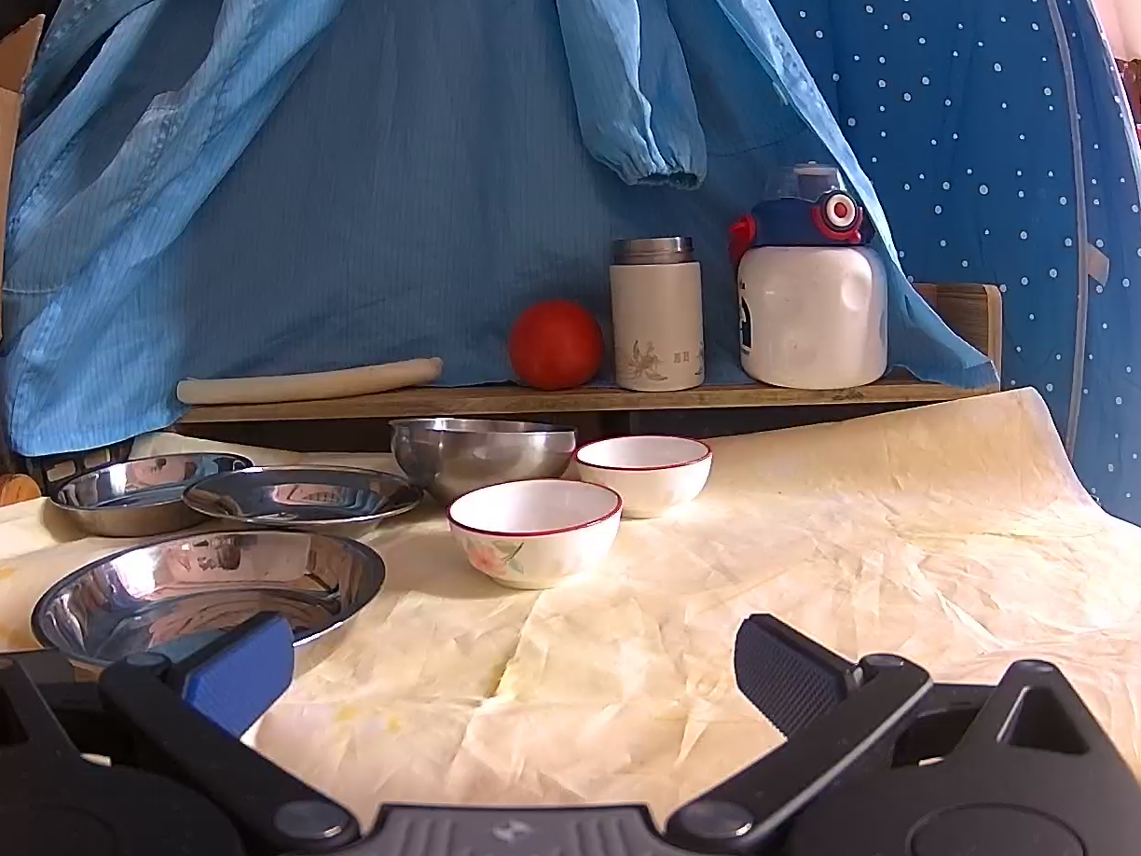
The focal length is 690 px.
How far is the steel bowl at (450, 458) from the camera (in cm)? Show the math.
True span ≈ 11.2 cm
Edges: (397, 461), (570, 461)
Span in the image = 570 - 397 = 173 px
Distance from the camera = focal length × true span / span in the image = 690 × 11.2 / 173 = 44.7 cm
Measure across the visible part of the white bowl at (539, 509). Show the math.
True span ≈ 7.8 cm
Edges: (453, 533), (616, 533)
Span in the image = 616 - 453 = 163 px
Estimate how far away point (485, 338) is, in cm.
56.9
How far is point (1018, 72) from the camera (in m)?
0.402
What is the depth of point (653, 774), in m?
0.189
